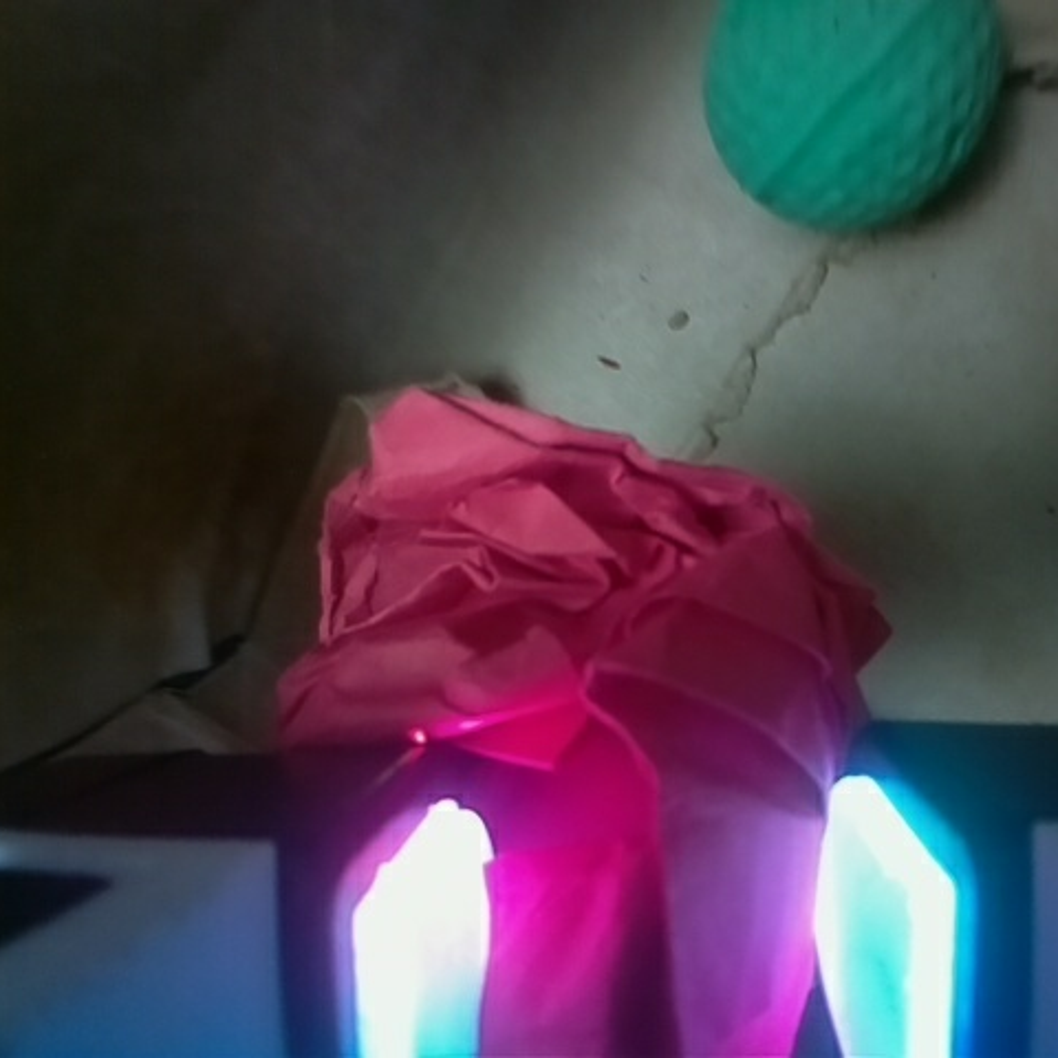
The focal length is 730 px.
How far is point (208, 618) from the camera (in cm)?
16.3
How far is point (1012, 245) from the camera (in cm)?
11.1
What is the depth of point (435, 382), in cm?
14.7
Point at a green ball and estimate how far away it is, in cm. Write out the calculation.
Location: (849, 109)
Edges: (706, 115), (990, 115)
Size in the image = 990 - 706 = 284 px
Actual size ≈ 3.8 cm
Distance from the camera = focal length * actual size / size in the image = 730 * 3.8 / 284 = 9.8 cm
